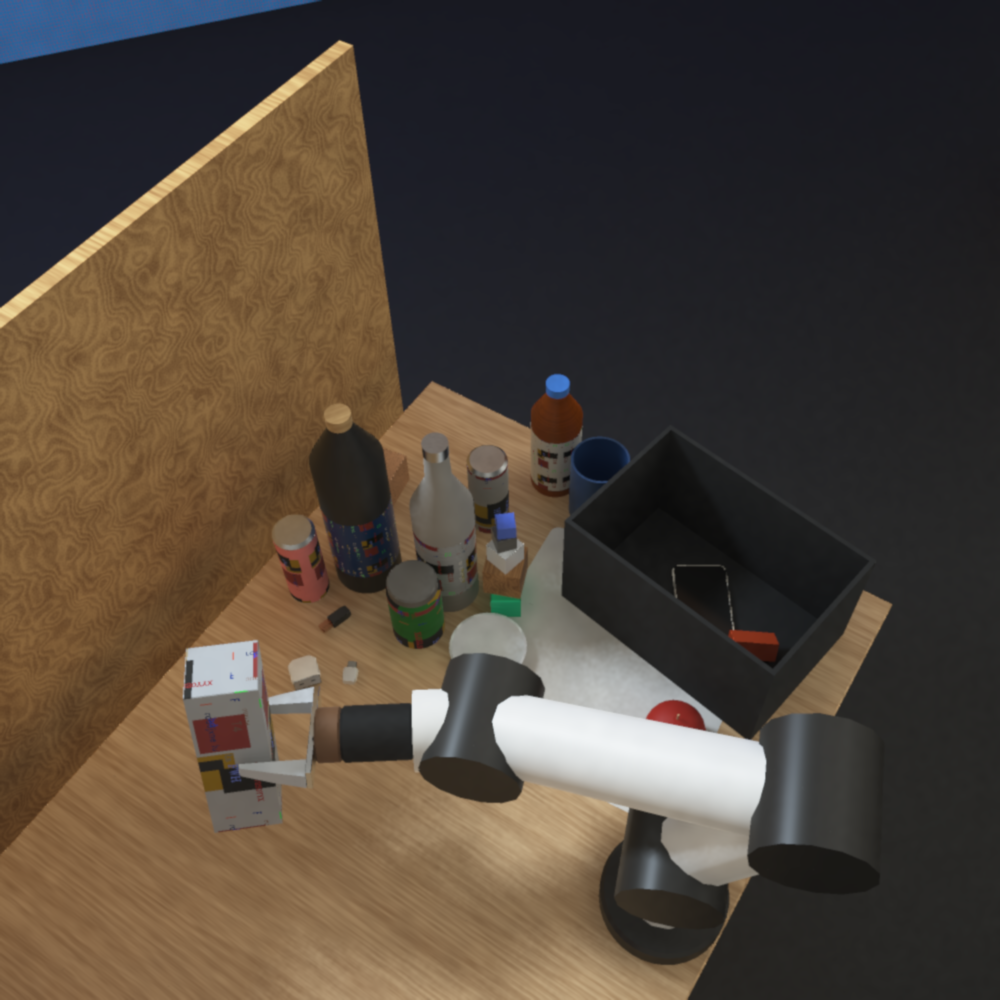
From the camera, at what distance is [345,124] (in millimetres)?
1364

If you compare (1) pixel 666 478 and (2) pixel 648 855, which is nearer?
(2) pixel 648 855

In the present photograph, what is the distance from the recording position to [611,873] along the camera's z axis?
1.225 m

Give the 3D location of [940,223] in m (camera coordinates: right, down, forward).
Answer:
(1.139, -0.715, 2.921)

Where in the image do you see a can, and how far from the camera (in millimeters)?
(301, 558), 1386 millimeters

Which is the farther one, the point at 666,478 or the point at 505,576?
the point at 666,478

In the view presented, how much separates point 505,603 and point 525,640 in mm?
53

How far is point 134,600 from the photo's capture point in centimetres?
142.4

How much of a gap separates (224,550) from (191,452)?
209 mm

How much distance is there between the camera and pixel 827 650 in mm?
1407

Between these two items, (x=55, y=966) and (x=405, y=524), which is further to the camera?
(x=405, y=524)

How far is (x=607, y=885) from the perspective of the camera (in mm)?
1217

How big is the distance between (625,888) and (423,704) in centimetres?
26.0

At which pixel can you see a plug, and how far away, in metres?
[350, 673], 1.401 metres

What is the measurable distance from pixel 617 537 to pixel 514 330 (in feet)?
4.337

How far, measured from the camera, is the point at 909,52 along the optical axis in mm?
3371

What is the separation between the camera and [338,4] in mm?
3591

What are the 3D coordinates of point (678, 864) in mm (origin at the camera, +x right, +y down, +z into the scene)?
(167, 340, 1054)

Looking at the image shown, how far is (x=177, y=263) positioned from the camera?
1.217m
